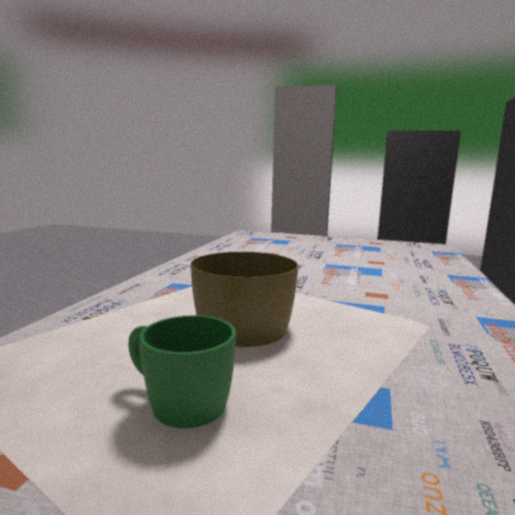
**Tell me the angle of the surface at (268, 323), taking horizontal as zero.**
81°

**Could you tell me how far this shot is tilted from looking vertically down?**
77°

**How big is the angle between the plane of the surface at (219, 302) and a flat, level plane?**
85°

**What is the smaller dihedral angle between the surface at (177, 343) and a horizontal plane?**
86°

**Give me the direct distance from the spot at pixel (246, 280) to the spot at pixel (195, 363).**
0.14 m

